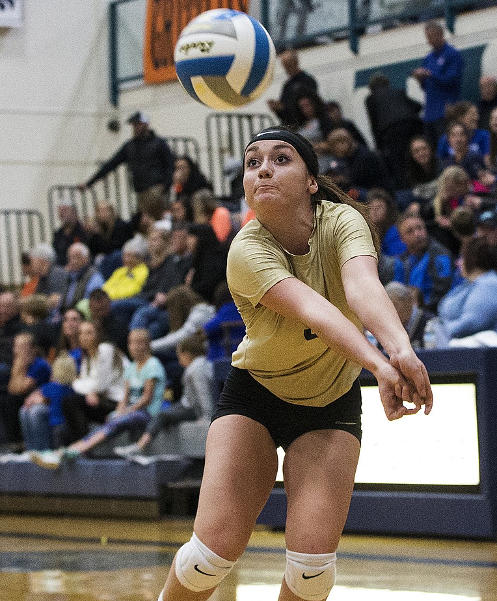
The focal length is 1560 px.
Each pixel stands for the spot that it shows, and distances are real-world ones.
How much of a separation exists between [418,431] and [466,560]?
146 centimetres

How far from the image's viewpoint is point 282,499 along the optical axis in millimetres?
11312

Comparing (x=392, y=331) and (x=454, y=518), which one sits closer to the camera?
(x=392, y=331)

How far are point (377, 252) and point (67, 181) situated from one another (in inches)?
695

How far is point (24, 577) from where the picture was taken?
8.77m

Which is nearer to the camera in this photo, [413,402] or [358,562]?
[413,402]

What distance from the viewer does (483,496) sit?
33.2 ft

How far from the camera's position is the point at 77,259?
55.8 ft

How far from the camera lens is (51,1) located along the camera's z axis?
22.2 m

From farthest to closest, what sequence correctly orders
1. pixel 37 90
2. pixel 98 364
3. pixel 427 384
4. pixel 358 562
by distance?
pixel 37 90
pixel 98 364
pixel 358 562
pixel 427 384

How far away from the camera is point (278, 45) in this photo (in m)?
19.6

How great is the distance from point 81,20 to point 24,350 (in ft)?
29.7

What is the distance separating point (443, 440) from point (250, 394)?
5.69 m

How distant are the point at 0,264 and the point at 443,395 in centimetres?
1172

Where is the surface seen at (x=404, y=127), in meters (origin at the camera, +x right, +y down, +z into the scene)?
(1.64, -1.82, 16.48)

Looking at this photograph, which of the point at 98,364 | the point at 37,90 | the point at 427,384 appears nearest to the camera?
the point at 427,384

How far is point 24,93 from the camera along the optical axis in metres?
22.1

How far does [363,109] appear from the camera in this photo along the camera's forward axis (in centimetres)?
1906

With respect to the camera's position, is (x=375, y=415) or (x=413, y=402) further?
(x=375, y=415)

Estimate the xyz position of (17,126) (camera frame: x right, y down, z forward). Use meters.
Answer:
(-3.26, -2.46, 21.99)

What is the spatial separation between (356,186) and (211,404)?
3.93 m

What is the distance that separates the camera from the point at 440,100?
1647 centimetres

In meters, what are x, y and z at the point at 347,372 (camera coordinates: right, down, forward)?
(0.31, 0.22, 4.91)
